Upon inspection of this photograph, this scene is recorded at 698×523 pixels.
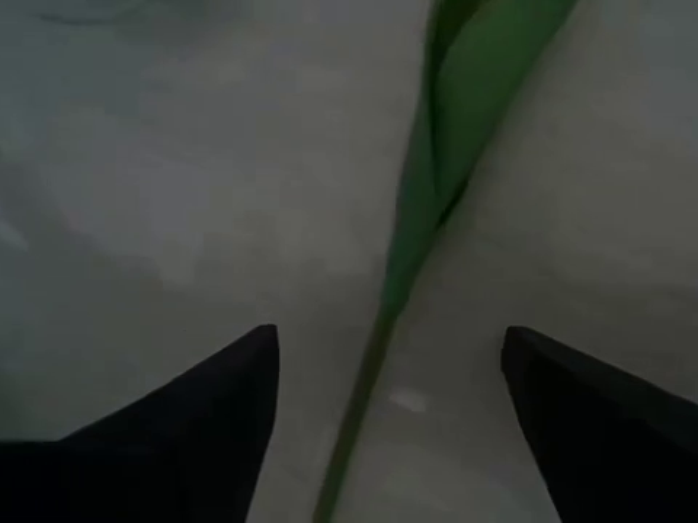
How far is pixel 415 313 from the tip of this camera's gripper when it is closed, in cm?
1.7

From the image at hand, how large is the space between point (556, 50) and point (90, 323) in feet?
0.51

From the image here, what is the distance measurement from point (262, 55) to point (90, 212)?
0.07m

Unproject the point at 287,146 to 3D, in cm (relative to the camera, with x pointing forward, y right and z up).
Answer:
(13.1, -1.7, 3.2)

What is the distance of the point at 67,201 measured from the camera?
15.1 cm

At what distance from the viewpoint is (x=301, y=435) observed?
13.3 centimetres

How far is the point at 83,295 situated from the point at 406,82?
119mm

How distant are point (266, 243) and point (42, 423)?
0.10 metres

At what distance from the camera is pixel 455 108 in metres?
0.12

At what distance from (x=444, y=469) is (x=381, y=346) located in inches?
1.42

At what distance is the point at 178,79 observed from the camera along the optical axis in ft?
0.46

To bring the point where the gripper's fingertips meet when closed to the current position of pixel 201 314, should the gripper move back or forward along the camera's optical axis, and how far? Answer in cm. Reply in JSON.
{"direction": "forward", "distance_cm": 3.0}

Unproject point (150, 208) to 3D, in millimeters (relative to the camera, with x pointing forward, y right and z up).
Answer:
(143, -61, 16)

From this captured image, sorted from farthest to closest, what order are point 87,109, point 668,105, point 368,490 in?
1. point 87,109
2. point 368,490
3. point 668,105

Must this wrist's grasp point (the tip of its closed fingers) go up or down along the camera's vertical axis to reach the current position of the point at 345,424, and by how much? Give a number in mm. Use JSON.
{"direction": "down", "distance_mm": 27}

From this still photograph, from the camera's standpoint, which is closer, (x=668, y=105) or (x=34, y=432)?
(x=668, y=105)

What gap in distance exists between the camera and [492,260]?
0.388ft

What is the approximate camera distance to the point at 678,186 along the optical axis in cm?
10.8

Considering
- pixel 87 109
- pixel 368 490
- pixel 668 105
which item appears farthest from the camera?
pixel 87 109

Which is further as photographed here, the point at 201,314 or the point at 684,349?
the point at 201,314

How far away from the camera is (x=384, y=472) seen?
0.415 feet

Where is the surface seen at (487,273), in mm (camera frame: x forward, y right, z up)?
(119, 35, -3)

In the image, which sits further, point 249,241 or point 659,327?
point 249,241

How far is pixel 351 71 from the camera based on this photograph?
0.13 m

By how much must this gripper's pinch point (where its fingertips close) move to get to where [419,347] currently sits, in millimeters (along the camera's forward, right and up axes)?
(15, 7, -4)

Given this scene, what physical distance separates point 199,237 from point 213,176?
0.060 ft

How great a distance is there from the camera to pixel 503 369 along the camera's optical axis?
11.0 centimetres
